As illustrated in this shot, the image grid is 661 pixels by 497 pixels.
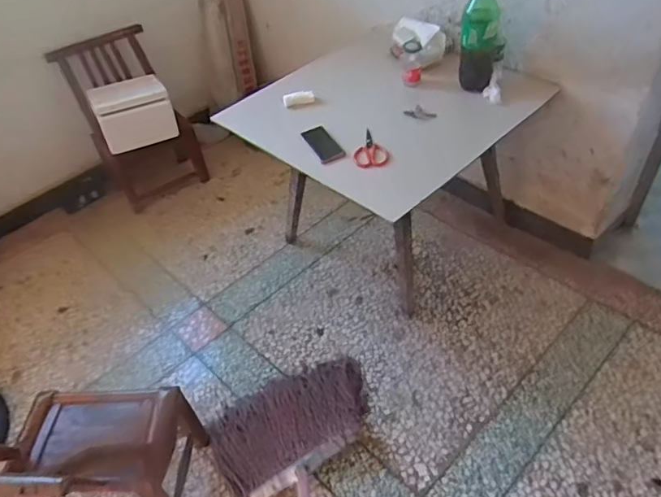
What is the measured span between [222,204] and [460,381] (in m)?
1.239

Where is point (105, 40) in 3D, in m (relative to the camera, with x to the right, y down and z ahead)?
(-0.886, -0.821, 2.045)

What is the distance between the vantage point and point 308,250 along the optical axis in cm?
195.6

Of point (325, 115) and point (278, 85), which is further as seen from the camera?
point (278, 85)

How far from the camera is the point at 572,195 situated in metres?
1.719

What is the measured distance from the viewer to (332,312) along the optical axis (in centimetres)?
178.3

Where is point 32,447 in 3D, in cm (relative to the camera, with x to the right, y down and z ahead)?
(-70.3, 47.0, 122.2)

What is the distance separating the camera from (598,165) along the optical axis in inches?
63.16

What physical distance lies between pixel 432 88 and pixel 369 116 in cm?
23.9

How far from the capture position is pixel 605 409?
4.765 ft

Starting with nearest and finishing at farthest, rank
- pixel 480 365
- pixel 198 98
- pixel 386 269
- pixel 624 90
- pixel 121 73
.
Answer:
pixel 624 90
pixel 480 365
pixel 386 269
pixel 121 73
pixel 198 98

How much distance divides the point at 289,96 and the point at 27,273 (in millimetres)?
1256

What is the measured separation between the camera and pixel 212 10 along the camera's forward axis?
230.2 centimetres

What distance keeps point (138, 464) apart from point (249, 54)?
6.156 feet

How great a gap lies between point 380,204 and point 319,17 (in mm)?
1173

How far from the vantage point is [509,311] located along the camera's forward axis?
67.74 inches

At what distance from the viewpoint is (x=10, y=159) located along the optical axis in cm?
218.6

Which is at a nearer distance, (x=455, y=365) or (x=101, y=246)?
(x=455, y=365)

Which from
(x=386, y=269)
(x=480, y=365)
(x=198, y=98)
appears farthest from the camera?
(x=198, y=98)

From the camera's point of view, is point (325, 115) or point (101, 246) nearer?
point (325, 115)

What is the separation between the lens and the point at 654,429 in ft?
4.573

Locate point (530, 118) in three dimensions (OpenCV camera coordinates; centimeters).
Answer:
(63.1, -40.9, 163.7)

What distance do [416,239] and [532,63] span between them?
0.720 metres
